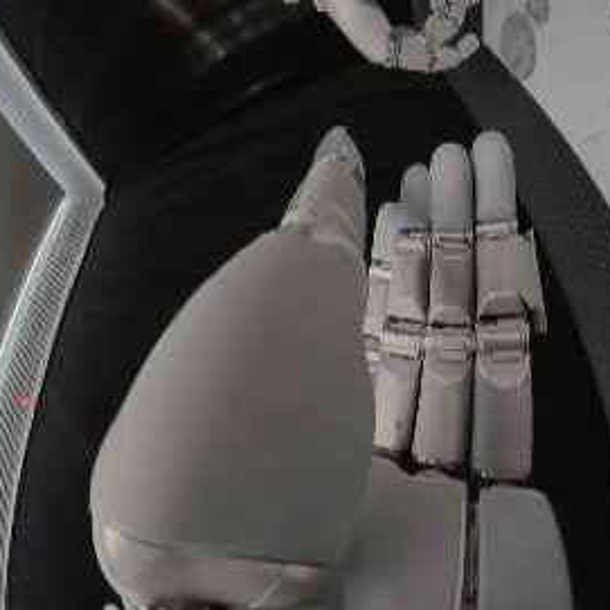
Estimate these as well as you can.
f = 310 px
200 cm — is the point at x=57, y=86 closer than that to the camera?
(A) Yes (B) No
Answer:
(A)
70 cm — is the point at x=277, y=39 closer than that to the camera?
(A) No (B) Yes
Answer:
(A)
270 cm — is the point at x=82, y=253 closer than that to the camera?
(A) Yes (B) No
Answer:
(A)
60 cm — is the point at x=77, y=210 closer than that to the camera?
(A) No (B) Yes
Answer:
(A)
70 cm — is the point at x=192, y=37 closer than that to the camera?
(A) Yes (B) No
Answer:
(B)
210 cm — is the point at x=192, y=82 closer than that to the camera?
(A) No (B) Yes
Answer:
(B)
